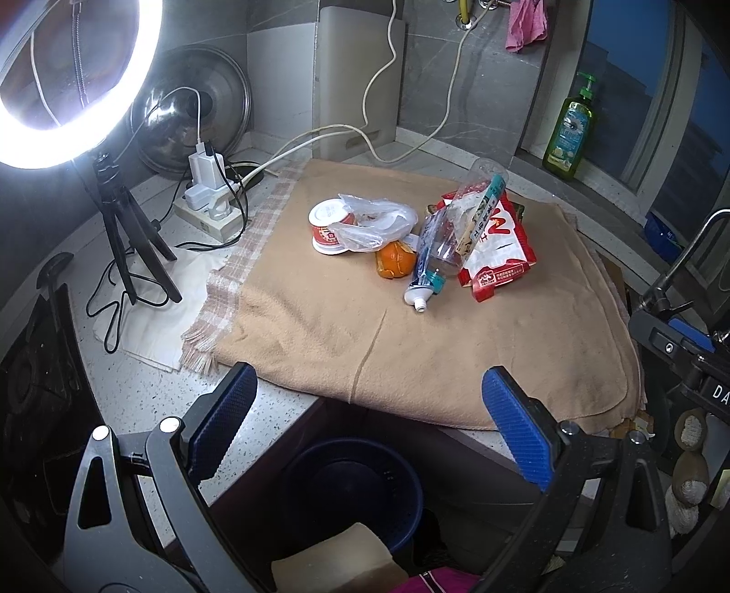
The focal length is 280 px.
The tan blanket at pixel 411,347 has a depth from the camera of 296 mm.
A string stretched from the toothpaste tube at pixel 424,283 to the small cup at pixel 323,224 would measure 148 mm.
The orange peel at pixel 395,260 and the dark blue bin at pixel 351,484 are 510 mm apart.
